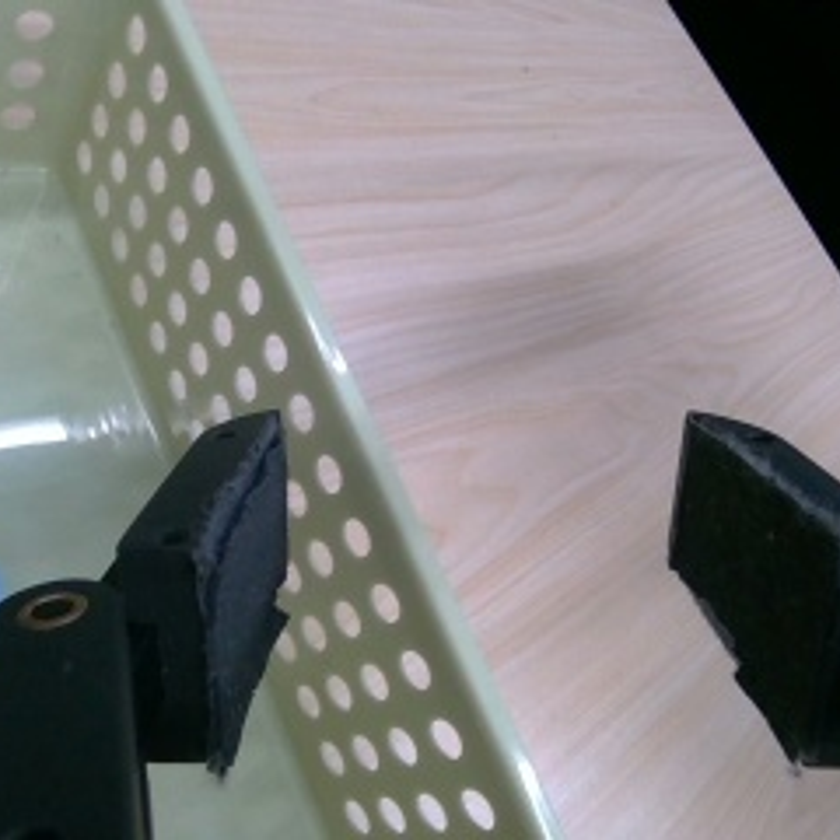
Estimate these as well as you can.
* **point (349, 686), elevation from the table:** 44 millimetres
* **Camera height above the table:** 205 millimetres
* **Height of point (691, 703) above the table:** 0 millimetres
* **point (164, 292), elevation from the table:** 36 millimetres
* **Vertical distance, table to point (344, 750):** 31 millimetres
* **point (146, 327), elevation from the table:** 21 millimetres
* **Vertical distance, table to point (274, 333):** 72 millimetres
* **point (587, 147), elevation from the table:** 0 millimetres
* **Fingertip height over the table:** 124 millimetres
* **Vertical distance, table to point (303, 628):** 36 millimetres
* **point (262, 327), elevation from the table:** 69 millimetres
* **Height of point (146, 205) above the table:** 45 millimetres
